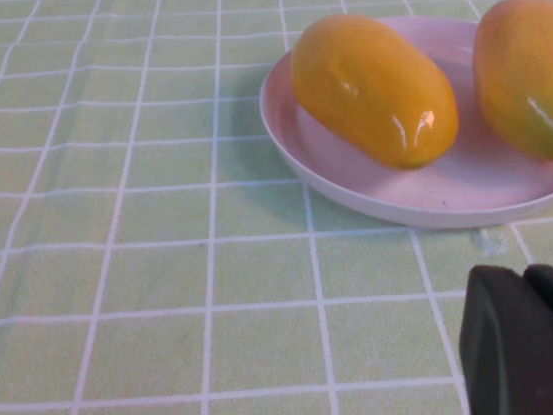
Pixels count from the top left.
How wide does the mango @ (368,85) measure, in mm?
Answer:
64 millimetres
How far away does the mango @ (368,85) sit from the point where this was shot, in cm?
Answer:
29.8 centimetres
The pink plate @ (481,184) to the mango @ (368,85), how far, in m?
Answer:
0.080 metres
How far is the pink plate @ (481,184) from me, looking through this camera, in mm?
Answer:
315 millimetres
